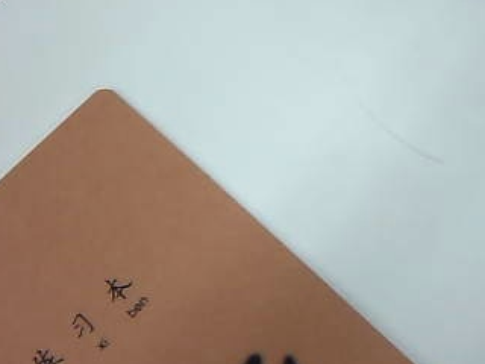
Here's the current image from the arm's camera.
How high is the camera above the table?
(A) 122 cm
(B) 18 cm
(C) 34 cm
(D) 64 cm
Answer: (C)
